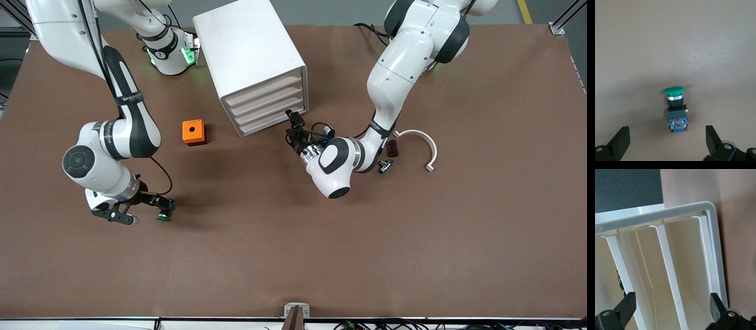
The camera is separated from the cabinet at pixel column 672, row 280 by 20 cm.
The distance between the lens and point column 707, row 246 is 21 cm.
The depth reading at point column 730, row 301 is 22 cm.
